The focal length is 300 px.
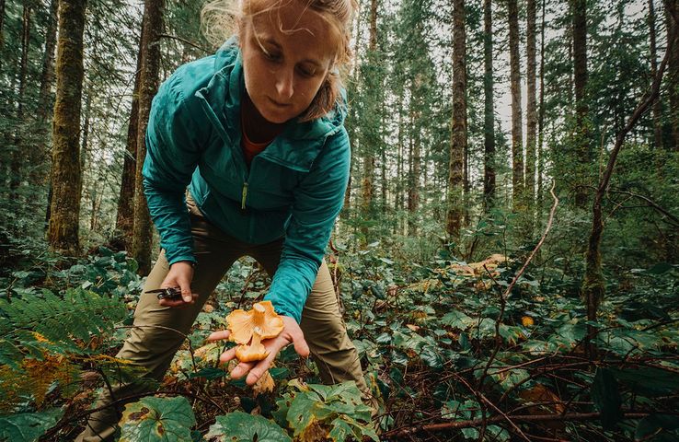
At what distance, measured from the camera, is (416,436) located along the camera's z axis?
5.39 feet

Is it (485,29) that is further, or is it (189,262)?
(485,29)

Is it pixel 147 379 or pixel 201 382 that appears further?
pixel 201 382

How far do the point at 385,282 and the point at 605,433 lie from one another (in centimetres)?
245

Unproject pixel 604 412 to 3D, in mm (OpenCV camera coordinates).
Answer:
(918, 660, 1050)

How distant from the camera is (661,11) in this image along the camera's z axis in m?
3.13

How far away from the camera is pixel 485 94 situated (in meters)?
12.2

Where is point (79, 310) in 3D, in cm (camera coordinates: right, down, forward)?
(-100, 34, 117)

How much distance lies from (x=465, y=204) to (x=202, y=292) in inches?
244

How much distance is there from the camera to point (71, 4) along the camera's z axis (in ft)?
13.8

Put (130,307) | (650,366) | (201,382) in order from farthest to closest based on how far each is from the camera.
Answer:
(130,307) > (201,382) > (650,366)

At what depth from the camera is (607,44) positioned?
10398 mm

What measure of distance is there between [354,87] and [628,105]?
812 centimetres

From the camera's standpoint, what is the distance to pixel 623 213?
4812 millimetres

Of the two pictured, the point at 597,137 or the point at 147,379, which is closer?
the point at 147,379

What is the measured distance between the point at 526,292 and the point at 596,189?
184 centimetres

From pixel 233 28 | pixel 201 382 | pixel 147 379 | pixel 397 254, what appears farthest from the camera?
pixel 397 254

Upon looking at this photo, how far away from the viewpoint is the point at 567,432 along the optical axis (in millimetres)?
1610

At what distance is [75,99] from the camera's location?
14.4ft

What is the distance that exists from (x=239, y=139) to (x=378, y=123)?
10137mm

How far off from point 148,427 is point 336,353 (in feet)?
3.69

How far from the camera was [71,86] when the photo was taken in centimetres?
435

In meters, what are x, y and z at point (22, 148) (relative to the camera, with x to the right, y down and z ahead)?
(-8.20, -1.87, 7.85)
